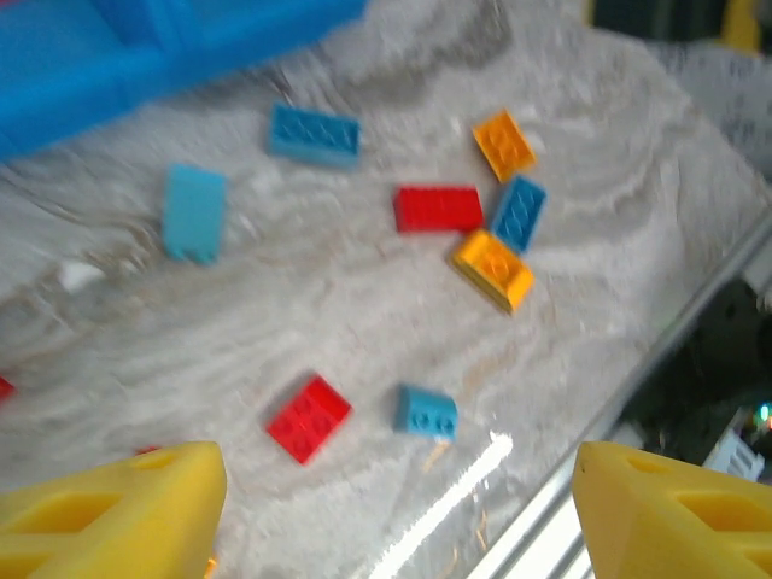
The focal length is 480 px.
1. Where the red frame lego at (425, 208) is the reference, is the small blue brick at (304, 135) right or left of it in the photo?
left
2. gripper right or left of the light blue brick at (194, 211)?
right
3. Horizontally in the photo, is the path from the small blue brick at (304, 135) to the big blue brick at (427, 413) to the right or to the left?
right
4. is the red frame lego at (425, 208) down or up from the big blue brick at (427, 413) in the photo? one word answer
up
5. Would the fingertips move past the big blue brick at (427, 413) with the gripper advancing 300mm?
yes
